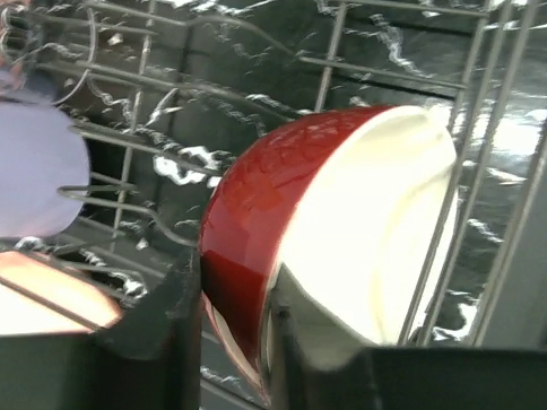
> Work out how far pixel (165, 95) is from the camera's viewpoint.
Looks like 27.3cm.
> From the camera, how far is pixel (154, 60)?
It's 27.3cm away.
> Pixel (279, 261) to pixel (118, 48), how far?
23.1cm
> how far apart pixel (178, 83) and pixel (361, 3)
About 11.5cm.
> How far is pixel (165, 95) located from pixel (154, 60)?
They're about 2.4cm apart.
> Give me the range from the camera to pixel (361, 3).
Somewhere near 23.0cm.
